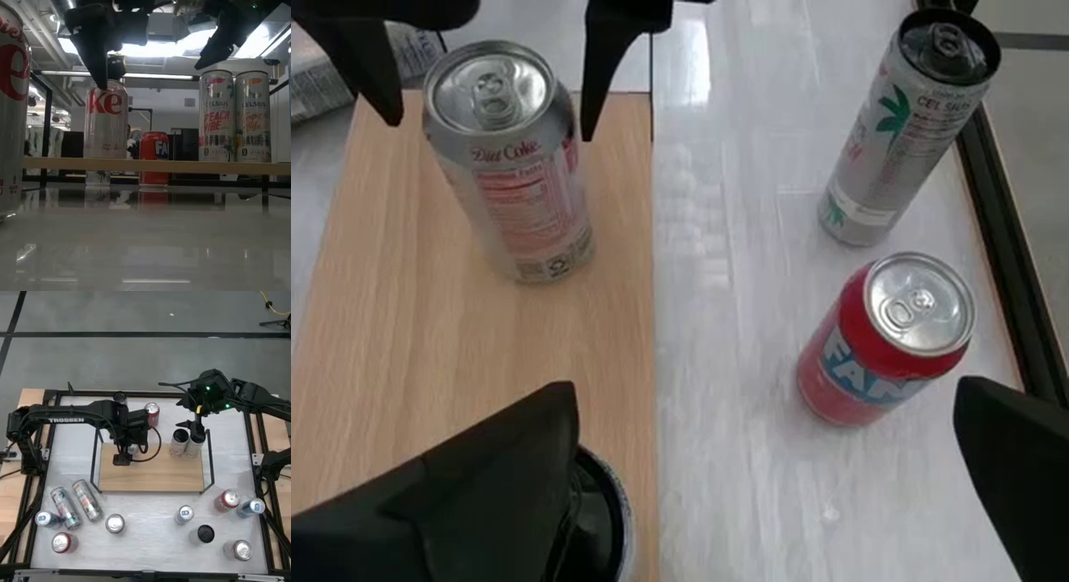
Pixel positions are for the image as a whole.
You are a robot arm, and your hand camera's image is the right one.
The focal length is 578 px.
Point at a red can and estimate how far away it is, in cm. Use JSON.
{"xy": [885, 342], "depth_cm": 26.2}
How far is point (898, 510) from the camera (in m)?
0.35
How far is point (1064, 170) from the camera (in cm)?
160.0
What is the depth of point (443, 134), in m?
0.24
